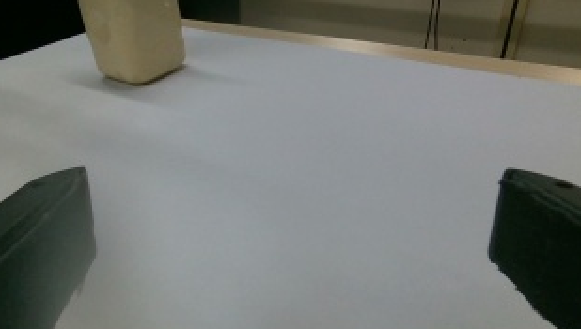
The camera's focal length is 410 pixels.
Checking: how far is the point at (x=132, y=111) from my camera right now? Round it.
37 cm
Please report the distance between the lens and the point at (x=326, y=188). Round it.
26 cm
Give me the direct distance from the point at (x=14, y=313) to the point at (x=346, y=254). Round it.
17 cm
What is the Euclidean distance between the point at (x=418, y=234) and the point at (x=132, y=111)? Round it.
27 cm
Which has the lower depth value, the point at (x=14, y=313) or the point at (x=414, y=158)?
the point at (x=14, y=313)
I want to know how far the point at (x=341, y=209) is from the point at (x=326, y=188). Round it.
2 cm
how far away is the point at (x=346, y=254) from the camera in this shot
Round it.
21 cm
depth of the point at (x=341, y=209)
Round it.
24 cm
